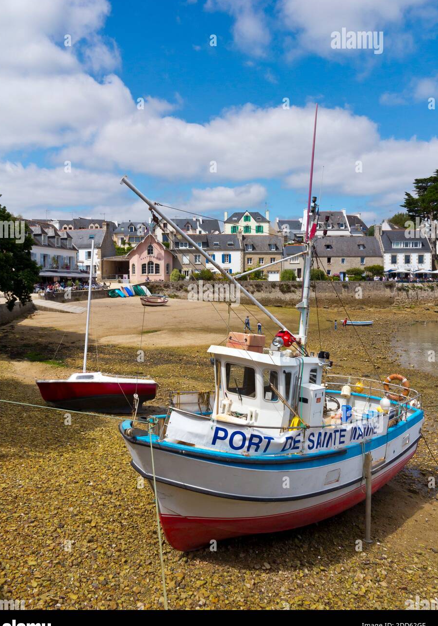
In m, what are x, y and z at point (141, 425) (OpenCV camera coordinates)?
(-1.97, 2.86, 11.08)

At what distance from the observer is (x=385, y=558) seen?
9519mm

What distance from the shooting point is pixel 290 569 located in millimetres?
8862

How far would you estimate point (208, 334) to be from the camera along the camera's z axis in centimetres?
3779

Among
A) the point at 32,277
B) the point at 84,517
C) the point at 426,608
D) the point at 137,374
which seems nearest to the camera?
the point at 426,608

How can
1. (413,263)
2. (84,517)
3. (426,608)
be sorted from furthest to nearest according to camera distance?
(413,263) → (84,517) → (426,608)

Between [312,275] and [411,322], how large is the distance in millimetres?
18906

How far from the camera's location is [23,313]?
4312cm

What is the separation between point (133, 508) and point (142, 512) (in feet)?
0.86

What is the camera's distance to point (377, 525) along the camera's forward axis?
10.9m

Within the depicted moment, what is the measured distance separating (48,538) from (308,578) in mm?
5273

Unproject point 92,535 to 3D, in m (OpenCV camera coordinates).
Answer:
(-2.64, 4.65, 9.11)

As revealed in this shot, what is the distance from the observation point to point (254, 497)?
8942mm

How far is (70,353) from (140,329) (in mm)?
10379

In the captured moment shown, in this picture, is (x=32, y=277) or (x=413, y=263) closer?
(x=32, y=277)

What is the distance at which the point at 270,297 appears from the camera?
2692 inches

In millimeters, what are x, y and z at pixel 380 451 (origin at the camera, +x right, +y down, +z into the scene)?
(4197, 3606, 11453)

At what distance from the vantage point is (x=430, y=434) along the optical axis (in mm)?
17141

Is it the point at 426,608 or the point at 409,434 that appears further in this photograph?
the point at 409,434

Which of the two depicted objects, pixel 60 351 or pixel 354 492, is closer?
pixel 354 492

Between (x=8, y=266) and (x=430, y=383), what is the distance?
1049 inches

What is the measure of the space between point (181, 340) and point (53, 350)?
1001 cm

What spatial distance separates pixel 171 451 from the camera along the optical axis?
8525 millimetres
